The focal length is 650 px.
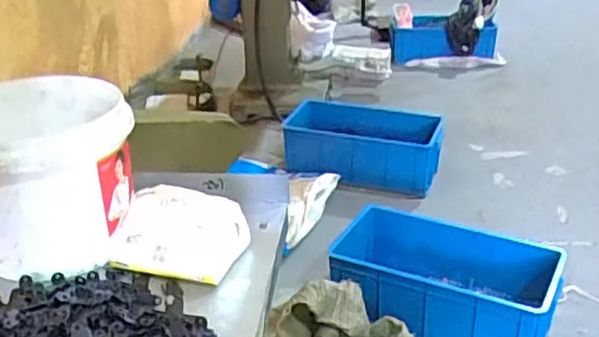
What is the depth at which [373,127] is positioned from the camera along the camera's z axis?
8.407 feet

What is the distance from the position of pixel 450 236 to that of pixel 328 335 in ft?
1.812

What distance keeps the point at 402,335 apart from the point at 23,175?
1.087 meters

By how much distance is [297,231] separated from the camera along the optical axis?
2.204m

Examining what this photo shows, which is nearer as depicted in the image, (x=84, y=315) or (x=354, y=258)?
(x=84, y=315)

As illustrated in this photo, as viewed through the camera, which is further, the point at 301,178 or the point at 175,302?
the point at 301,178

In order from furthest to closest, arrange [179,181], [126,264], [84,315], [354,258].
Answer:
[354,258] → [179,181] → [126,264] → [84,315]

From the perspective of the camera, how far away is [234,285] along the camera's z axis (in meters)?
0.641

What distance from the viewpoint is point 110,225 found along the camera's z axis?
0.681 m

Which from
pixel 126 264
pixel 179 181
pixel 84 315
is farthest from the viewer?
pixel 179 181

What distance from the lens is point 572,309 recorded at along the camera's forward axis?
1877mm

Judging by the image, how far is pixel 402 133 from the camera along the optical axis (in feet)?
8.252

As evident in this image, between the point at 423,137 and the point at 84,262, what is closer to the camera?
the point at 84,262

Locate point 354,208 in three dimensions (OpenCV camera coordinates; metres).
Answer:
(0.202, 0.146, 2.371)

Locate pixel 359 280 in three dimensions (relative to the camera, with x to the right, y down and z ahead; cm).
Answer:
(15.4, 28.7, 165.2)

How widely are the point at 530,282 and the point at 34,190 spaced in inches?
63.04

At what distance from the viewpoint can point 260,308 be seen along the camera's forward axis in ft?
2.008

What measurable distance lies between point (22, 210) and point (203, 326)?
20.8 centimetres

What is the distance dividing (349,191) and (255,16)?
75.8 centimetres

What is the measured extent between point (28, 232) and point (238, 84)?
232.3 centimetres

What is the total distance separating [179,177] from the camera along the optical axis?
2.539 ft

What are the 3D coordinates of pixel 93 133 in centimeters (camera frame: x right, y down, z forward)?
(-19.4, -3.2, 62.5)

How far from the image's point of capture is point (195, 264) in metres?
0.635
